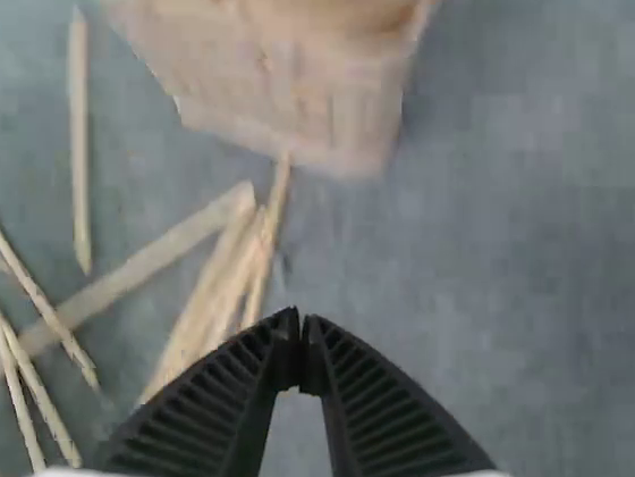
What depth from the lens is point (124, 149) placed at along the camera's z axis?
352mm

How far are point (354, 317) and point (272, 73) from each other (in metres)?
0.15

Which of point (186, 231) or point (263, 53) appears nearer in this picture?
point (263, 53)

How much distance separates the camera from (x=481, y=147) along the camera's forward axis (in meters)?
0.34

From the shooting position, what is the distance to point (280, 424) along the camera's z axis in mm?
306

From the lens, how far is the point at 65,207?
1.127ft

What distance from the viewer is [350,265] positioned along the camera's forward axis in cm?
32.4

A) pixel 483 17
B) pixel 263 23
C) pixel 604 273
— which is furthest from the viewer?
pixel 483 17

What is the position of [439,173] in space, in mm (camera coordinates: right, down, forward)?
(81, -43, 336)

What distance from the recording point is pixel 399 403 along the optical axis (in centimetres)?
9.4

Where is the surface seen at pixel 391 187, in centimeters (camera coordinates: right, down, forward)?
(4.9, -3.3, 33.5)

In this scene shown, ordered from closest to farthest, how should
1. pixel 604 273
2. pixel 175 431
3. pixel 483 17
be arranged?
1. pixel 175 431
2. pixel 604 273
3. pixel 483 17

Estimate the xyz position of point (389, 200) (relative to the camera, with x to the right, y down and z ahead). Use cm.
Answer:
(4.7, -2.5, 33.3)

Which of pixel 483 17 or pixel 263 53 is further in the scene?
pixel 483 17

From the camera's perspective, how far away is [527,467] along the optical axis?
294 mm

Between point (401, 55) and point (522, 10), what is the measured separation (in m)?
0.23

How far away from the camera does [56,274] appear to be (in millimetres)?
333

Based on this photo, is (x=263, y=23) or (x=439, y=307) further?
(x=439, y=307)

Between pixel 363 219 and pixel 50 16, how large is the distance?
275mm

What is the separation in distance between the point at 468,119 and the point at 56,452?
0.33 meters

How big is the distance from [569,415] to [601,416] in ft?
0.06

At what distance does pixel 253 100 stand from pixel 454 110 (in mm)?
147

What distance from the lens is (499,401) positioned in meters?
0.30
